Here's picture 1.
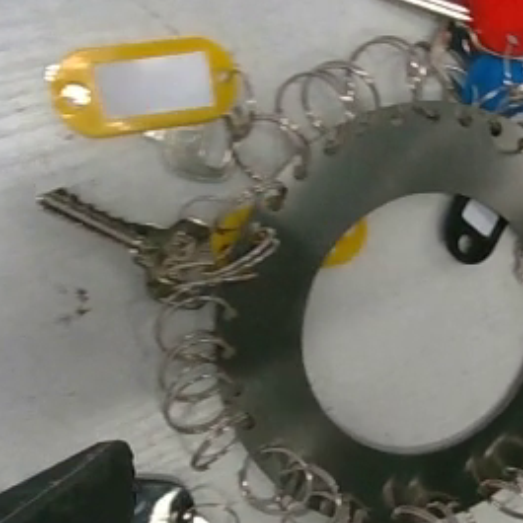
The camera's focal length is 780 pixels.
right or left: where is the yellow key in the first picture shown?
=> left
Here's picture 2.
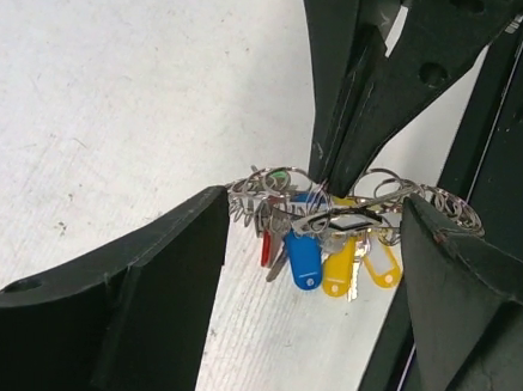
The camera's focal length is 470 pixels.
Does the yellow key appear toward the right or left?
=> right
